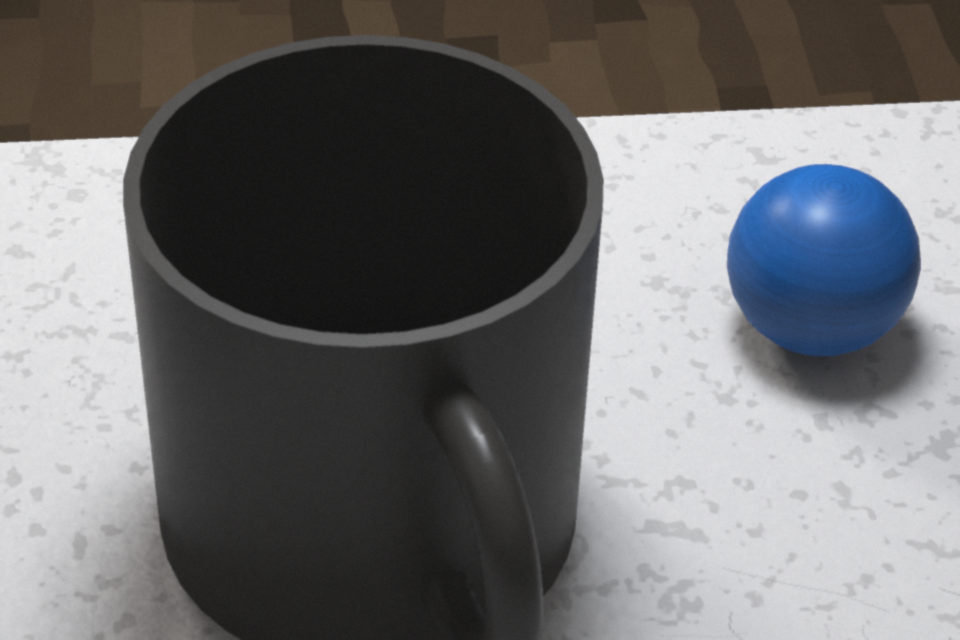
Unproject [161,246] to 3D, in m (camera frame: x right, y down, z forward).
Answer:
(-0.061, -0.014, 0.422)

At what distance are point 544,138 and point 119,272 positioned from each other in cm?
13.3

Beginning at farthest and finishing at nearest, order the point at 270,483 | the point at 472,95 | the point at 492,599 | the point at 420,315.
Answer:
the point at 420,315 → the point at 472,95 → the point at 270,483 → the point at 492,599

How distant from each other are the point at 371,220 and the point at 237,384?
0.287ft

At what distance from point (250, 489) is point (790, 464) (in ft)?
0.430

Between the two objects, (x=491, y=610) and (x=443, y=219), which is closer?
(x=491, y=610)

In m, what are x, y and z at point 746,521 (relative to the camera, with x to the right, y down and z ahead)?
(0.056, 0.042, 0.460)

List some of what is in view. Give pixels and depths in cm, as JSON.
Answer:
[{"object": "mug", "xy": [365, 426], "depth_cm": 38.1}]

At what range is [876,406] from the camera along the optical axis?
0.486m

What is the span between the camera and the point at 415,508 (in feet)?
1.306

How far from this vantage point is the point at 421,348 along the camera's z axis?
37.0 cm

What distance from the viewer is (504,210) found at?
1.459 ft

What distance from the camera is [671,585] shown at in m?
0.447

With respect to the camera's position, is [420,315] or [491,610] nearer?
[491,610]

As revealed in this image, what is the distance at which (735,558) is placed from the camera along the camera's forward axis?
453mm

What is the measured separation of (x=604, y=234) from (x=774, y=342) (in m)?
0.058

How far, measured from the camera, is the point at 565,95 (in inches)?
77.25

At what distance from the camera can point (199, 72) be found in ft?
6.471
